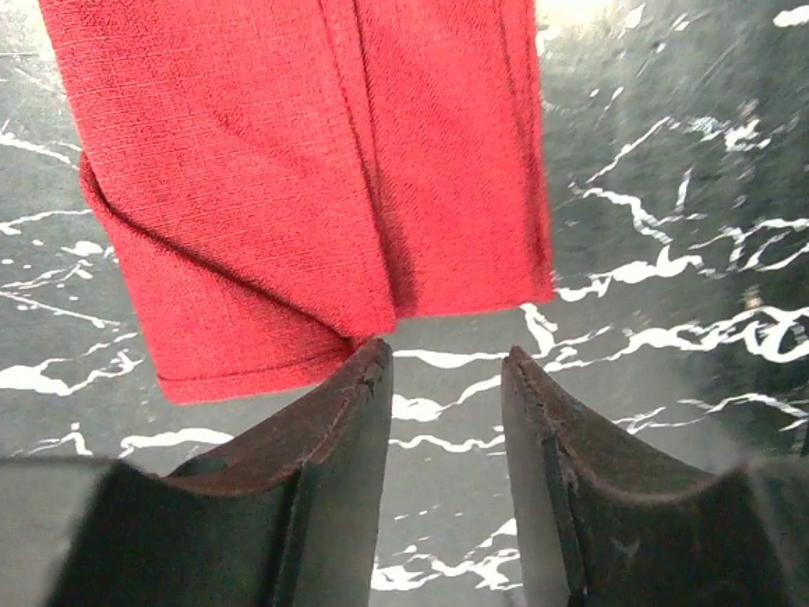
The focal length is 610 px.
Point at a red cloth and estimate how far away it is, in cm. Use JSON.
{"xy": [301, 74], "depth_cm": 20.0}
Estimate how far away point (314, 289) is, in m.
0.23
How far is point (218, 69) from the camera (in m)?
0.20
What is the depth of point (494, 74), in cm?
20.5
